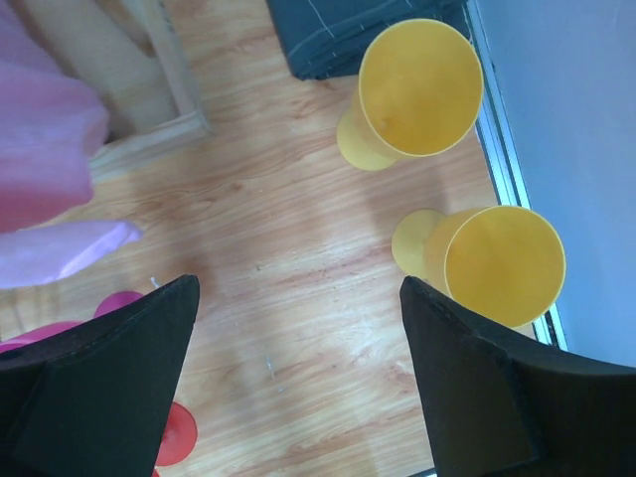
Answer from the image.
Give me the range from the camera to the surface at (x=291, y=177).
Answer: 40.6 cm
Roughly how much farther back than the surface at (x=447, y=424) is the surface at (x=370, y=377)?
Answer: 32.5 cm
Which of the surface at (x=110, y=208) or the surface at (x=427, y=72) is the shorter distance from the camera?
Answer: The surface at (x=427, y=72)
